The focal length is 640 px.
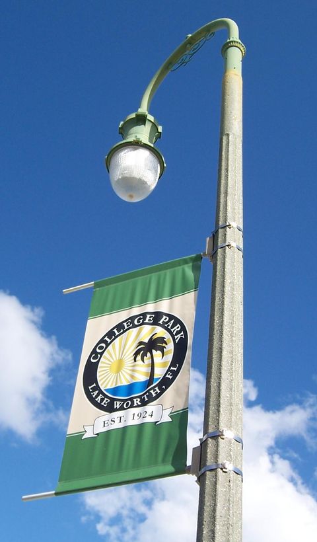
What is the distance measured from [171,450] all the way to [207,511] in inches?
30.2

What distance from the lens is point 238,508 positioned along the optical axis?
3.46 m

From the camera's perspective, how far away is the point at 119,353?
196 inches

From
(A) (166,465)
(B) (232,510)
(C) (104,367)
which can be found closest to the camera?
(B) (232,510)

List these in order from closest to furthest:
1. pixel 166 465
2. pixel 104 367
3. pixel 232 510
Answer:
1. pixel 232 510
2. pixel 166 465
3. pixel 104 367

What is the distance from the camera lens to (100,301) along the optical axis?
18.6ft

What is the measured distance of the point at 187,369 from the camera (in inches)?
178

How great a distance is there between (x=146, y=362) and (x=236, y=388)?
3.19ft

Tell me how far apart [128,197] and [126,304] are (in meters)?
0.94

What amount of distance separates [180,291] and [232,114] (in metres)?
1.67

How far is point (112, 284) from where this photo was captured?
18.6 feet

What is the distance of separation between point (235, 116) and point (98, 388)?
2581 mm

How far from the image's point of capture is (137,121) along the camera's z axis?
19.5ft

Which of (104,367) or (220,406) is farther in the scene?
(104,367)

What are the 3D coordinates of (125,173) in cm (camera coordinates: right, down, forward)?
(-28, -83, 546)

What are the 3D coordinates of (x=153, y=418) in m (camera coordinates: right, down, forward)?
(-0.03, 1.00, 4.37)

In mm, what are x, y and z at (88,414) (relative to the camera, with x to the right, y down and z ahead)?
(-524, 1069, 4793)

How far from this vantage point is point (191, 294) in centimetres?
496

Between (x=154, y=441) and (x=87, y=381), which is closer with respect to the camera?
(x=154, y=441)

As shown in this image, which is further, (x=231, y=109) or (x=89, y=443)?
(x=231, y=109)

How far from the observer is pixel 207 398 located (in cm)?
390

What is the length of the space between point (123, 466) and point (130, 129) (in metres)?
3.04

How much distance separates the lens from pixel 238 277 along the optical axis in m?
4.50
